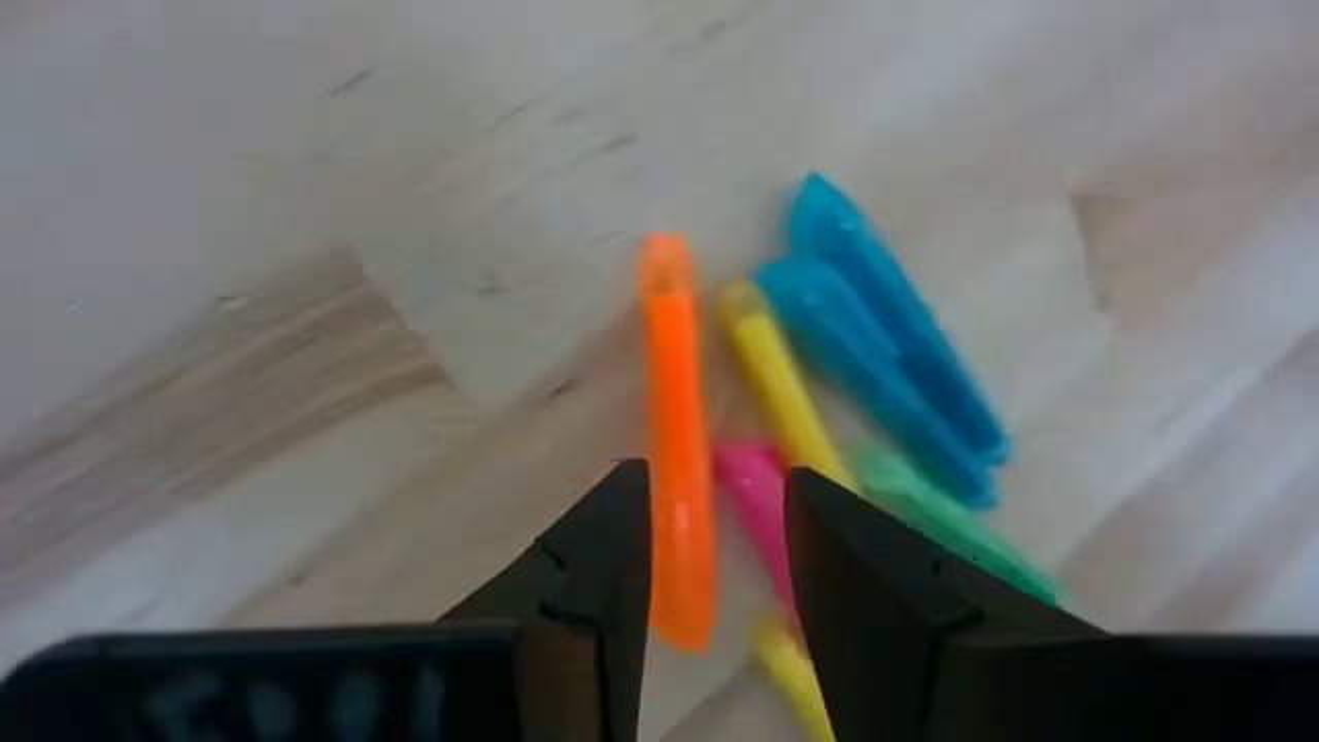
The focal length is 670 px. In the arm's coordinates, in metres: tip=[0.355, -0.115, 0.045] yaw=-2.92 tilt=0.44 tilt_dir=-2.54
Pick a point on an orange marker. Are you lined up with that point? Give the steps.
Orange marker: at (681, 444)
Going straight down, the gripper lands at: (660, 447)
Offset right in the image ≈ 0.004 m
Offset up in the image ≈ 0.000 m
Image right, in the arm's axes = (cos(yaw), sin(yaw)) = (cos(-2.92), sin(-2.92)) = (-0.976, -0.220)
Image up, in the arm's axes = (-sin(yaw), cos(yaw)) = (0.220, -0.976)
Move = offset right * image right + offset up * image up = 0.004 * (-0.976, -0.220) + 0.000 * (0.220, -0.976) = (-0.004, -0.001) m
Target = tip + move = (0.355, -0.115) + (-0.004, -0.001) = (0.351, -0.116) m
Distance to move = sqrt((-0.004)^2 + (-0.001)^2) = 0.004 m
Lined up (within 0.02 m)? 0.004 < 0.02, so yes
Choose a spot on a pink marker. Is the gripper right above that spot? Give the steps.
Pink marker: at (749, 464)
Going straight down, the gripper lands at: (660, 447)
Offset right in the image ≈ 0.020 m
Offset up in the image ≈ -0.007 m
Image right, in the arm's axes = (cos(yaw), sin(yaw)) = (cos(-2.92), sin(-2.92)) = (-0.976, -0.220)
Image up, in the arm's axes = (-sin(yaw), cos(yaw)) = (0.220, -0.976)
Move = offset right * image right + offset up * image up = 0.020 * (-0.976, -0.220) + (-0.007) * (0.220, -0.976) = (-0.021, 0.002) m
Target = tip + move = (0.355, -0.115) + (-0.021, 0.002) = (0.334, -0.113) m
Distance to move = sqrt((-0.021)^2 + 0.002^2) = 0.021 m
Lined up (within 0.02 m)? 0.021 >= 0.02, so no
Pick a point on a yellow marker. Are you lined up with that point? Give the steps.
Yellow marker: at (749, 322)
Going straight down, the gripper lands at: (660, 447)
Offset right in the image ≈ 0.020 m
Offset up in the image ≈ 0.024 m
Image right, in the arm's axes = (cos(yaw), sin(yaw)) = (cos(-2.92), sin(-2.92)) = (-0.976, -0.220)
Image up, in the arm's axes = (-sin(yaw), cos(yaw)) = (0.220, -0.976)
Move = offset right * image right + offset up * image up = 0.020 * (-0.976, -0.220) + 0.024 * (0.220, -0.976) = (-0.014, -0.028) m
Target = tip + move = (0.355, -0.115) + (-0.014, -0.028) = (0.341, -0.143) m
Distance to move = sqrt((-0.014)^2 + (-0.028)^2) = 0.031 m
Lined up (within 0.02 m)? 0.031 >= 0.02, so no
